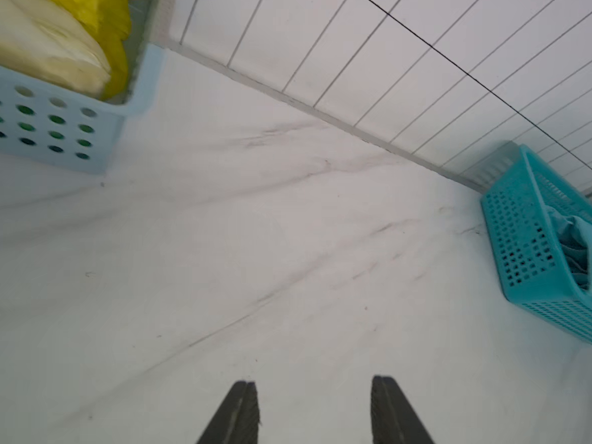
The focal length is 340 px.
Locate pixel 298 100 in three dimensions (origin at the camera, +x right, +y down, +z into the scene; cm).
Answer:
(0.5, -15.6, 45.4)

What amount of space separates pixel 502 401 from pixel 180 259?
41.6 cm

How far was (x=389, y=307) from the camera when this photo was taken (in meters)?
0.378

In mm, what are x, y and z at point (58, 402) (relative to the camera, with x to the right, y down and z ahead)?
(-132, 93, 198)

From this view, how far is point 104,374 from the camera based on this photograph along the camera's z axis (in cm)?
21.4

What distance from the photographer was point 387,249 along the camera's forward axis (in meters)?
0.417

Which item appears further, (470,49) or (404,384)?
(470,49)

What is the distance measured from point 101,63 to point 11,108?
0.056 m

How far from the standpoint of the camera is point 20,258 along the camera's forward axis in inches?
8.35

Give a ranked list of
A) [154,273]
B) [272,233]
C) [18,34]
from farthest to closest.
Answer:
[272,233], [154,273], [18,34]

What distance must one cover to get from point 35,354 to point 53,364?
0.036 feet

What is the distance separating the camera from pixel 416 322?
1.291ft

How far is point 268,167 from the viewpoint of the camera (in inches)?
14.19

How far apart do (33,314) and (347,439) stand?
0.792ft

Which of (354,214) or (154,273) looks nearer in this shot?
(154,273)

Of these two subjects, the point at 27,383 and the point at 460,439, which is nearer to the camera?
the point at 27,383

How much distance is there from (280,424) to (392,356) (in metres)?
0.144

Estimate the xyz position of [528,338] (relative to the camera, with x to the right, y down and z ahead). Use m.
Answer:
(0.356, 0.166, 0.523)

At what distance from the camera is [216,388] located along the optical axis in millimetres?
246

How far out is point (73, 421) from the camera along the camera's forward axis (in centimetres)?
19.9

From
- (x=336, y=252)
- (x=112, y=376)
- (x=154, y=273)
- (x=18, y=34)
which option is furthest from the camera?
(x=336, y=252)

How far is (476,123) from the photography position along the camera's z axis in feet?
1.719

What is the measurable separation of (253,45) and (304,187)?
16.8cm
